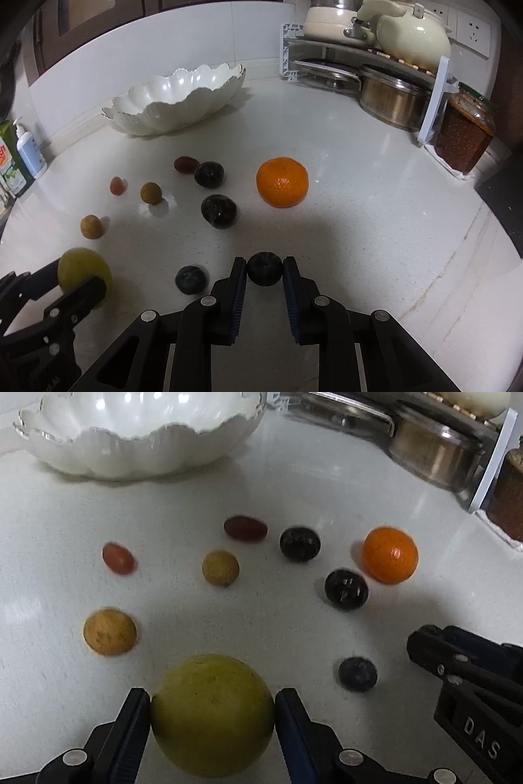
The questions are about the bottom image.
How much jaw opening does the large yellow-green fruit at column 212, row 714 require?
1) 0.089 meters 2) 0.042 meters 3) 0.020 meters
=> 2)
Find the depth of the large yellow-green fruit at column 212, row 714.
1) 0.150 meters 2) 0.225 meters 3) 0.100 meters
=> 3)
